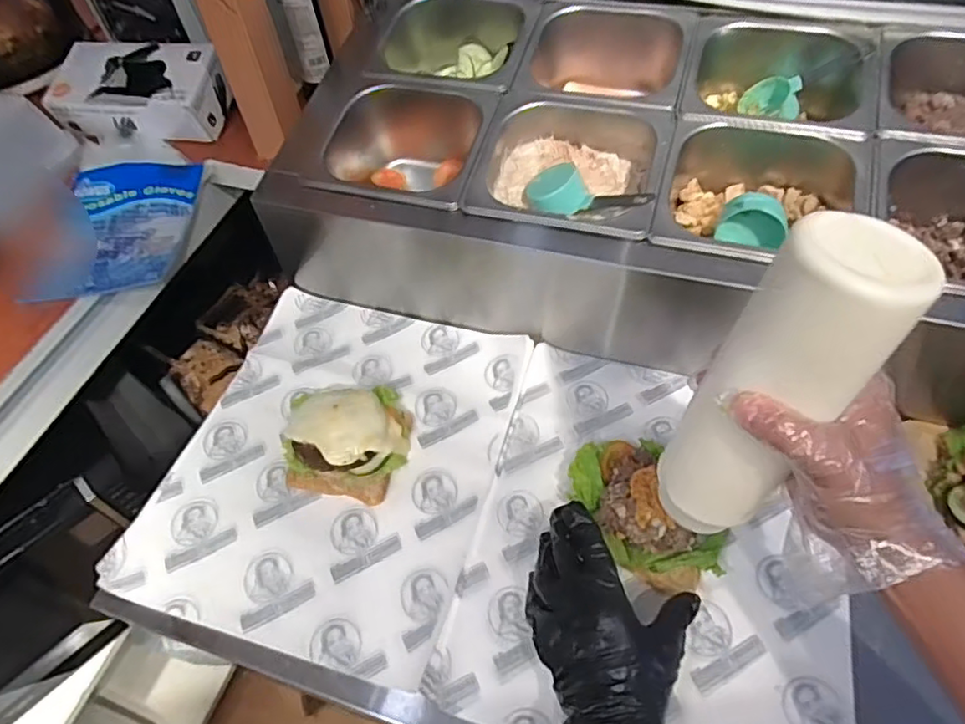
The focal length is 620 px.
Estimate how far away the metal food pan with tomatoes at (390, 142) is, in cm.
67.1
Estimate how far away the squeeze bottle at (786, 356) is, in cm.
34.0
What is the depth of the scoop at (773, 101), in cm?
66.6
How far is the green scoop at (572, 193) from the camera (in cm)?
58.3
